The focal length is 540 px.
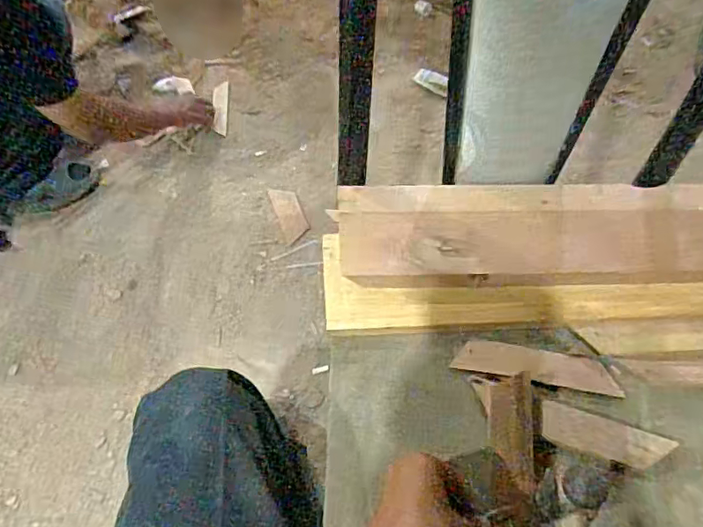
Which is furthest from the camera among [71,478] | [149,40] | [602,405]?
[149,40]

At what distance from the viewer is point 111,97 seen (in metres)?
1.190

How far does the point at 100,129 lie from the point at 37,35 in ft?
0.669

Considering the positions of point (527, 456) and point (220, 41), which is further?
point (220, 41)

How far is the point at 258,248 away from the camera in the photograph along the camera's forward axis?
1.075 metres

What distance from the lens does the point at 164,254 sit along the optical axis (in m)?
1.058

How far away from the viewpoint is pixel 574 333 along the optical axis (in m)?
0.526

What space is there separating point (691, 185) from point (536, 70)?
0.229 metres

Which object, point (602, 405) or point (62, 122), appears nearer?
point (602, 405)

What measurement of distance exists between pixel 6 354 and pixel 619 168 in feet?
3.226

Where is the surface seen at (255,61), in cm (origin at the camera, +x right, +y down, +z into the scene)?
(-24.0, -50.6, 134.4)

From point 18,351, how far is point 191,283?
0.308 meters

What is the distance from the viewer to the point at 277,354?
37.64 inches

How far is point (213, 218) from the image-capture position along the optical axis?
3.646 feet

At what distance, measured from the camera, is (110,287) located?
1.011m

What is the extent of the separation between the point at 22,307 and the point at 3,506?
1.104 feet

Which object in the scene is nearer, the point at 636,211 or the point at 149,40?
the point at 636,211

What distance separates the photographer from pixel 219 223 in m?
1.107

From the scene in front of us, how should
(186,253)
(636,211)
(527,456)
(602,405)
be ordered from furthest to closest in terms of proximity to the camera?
(186,253), (636,211), (602,405), (527,456)

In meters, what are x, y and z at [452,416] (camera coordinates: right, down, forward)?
(0.092, 0.139, 0.489)

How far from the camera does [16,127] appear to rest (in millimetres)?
1044

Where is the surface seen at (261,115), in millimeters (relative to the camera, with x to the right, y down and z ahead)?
(-210, -348, 1258)

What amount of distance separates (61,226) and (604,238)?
38.80 inches
